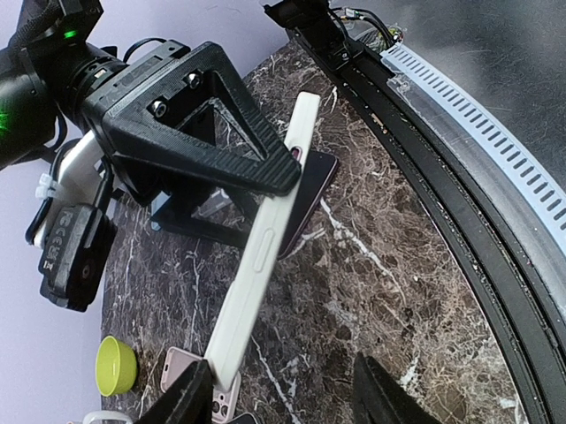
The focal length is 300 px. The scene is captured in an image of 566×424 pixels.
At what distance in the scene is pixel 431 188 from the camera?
11.34 inches

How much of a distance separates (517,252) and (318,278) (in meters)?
0.207

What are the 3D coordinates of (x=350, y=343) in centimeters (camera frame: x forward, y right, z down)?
(27.0, 7.2, 12.6)

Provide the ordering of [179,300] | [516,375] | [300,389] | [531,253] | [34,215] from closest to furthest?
[516,375] < [531,253] < [300,389] < [179,300] < [34,215]

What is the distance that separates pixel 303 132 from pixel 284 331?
25.0 cm

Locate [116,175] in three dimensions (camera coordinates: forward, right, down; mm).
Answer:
(158, -92, -22)

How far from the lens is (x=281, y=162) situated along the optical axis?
0.121 metres

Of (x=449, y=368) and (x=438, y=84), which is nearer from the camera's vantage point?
(x=449, y=368)

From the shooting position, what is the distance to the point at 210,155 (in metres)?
0.114

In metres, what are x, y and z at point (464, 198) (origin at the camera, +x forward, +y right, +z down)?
(0.257, 0.184, -0.015)

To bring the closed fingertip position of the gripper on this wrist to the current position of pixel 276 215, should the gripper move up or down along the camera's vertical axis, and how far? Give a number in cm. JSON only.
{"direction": "up", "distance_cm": 5.3}

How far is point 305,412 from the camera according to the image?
0.858ft

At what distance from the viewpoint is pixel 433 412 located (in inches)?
7.60

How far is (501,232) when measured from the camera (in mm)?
220

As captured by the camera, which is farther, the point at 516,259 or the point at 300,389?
the point at 300,389

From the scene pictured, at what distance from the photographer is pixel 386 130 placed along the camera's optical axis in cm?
35.7

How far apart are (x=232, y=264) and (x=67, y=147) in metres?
0.309

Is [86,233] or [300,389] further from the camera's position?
[300,389]

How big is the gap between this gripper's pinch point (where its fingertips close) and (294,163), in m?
0.080

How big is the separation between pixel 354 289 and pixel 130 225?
1.994ft

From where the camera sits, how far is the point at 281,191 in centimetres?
11.8

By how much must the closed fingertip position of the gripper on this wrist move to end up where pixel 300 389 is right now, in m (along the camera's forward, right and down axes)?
(0.186, 0.023, 0.128)

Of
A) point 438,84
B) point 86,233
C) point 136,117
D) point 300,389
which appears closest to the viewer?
point 136,117

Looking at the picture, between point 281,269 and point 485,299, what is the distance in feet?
0.754

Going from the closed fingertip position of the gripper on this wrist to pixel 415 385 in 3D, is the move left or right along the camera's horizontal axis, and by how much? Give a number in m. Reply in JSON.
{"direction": "right", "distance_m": 0.118}

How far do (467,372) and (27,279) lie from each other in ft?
2.689

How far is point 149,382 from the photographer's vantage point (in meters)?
0.422
